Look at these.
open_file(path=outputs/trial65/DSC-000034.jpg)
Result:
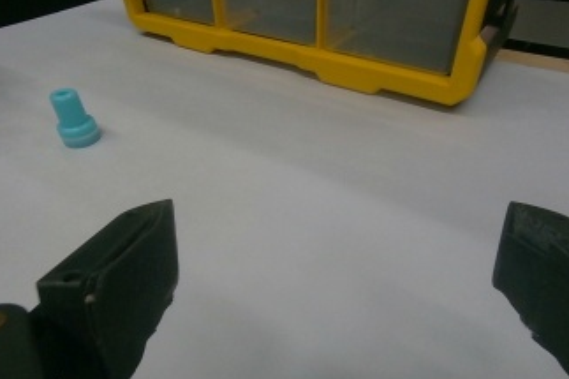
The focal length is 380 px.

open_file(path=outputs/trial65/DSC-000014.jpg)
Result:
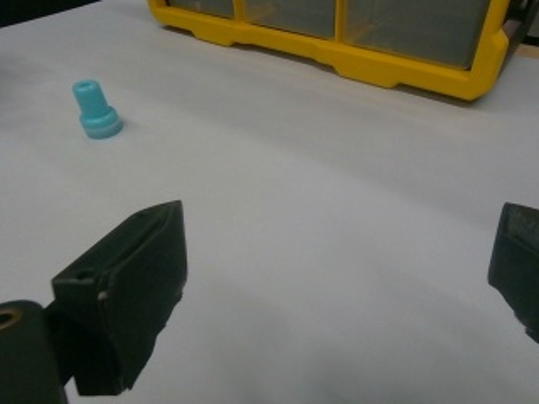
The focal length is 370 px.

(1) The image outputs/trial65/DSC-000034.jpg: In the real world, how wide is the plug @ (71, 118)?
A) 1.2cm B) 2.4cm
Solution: B
